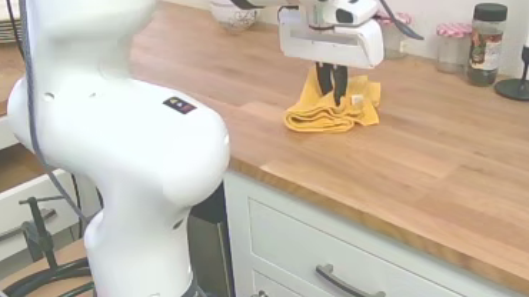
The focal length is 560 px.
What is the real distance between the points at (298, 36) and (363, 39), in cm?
14.3
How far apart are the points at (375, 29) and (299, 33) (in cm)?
14.6
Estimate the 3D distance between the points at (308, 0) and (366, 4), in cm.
13.4
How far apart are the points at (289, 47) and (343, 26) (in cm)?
14.5
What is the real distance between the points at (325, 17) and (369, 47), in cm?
8.7
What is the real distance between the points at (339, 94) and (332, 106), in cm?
3.2
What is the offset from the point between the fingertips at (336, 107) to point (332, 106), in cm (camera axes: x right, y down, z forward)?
-0.8, -0.2, -0.7
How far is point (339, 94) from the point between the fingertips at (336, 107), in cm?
3.6
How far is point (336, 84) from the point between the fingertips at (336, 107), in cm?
5.8
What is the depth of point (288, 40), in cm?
100.9
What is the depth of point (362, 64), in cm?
93.8
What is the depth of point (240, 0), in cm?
84.7
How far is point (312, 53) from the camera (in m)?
0.990
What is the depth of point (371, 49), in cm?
90.8
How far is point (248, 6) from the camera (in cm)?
85.9
